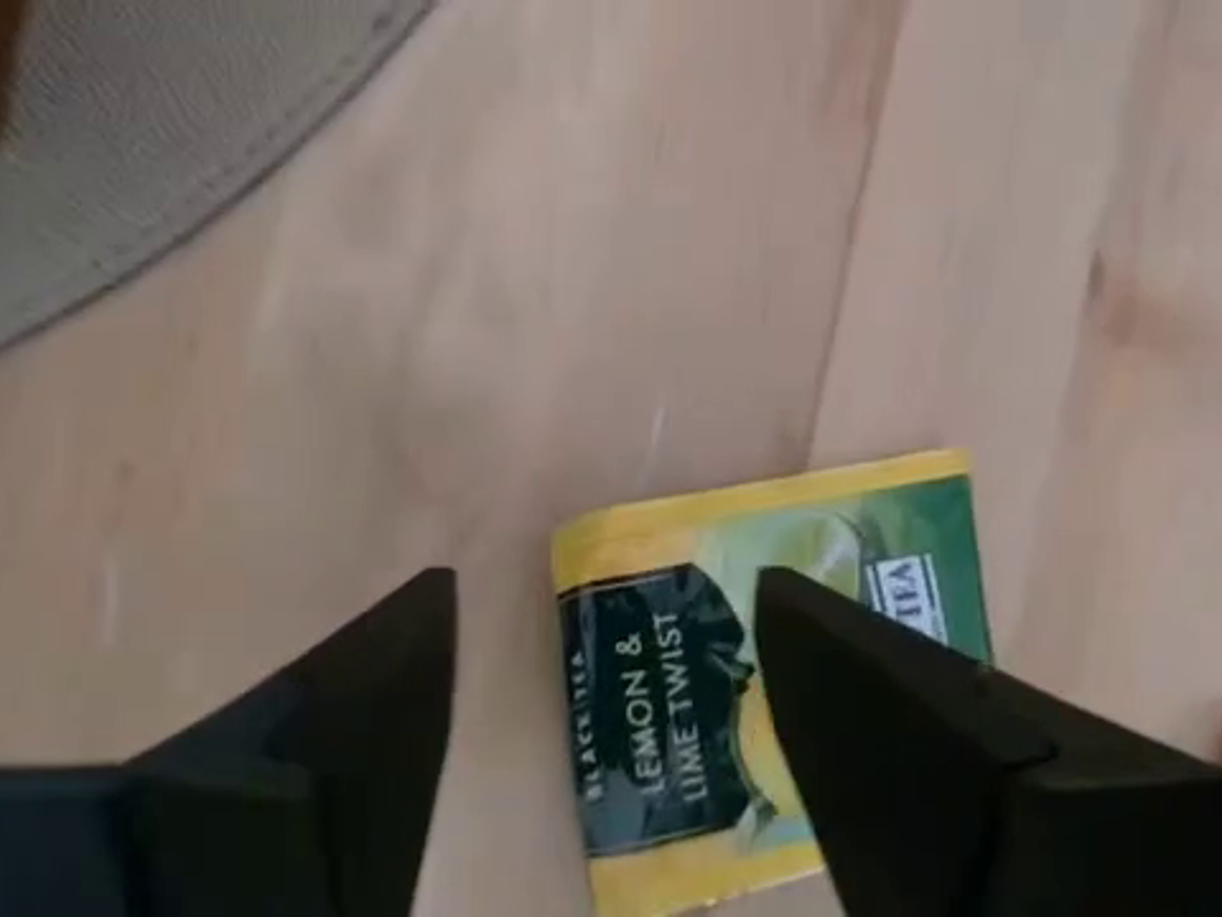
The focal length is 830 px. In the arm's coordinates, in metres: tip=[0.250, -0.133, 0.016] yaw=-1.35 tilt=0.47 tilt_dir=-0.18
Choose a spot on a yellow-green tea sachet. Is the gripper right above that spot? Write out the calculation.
Yellow-green tea sachet: pixel (653, 689)
Where the gripper would land: (575, 597)
Error right in the picture ≈ 0.013 m
Error up in the picture ≈ -0.014 m
Picture right, in the arm's axes = (cos(yaw), sin(yaw)) = (cos(-1.35), sin(-1.35)) = (0.219, -0.976)
Picture up, in the arm's axes = (-sin(yaw), cos(yaw)) = (0.976, 0.219)
Move = error right × picture right + error up × picture up = 0.013 × (0.219, -0.976) + (-0.014) × (0.976, 0.219) = (-0.011, -0.016) m
Target = tip + move = (0.250, -0.133) + (-0.011, -0.016) = (0.239, -0.149) m
Distance to move = √((-0.011)² + (-0.016)²) = 0.019 m
Lined up (within 0.02 m)? 0.019 < 0.02, so yes
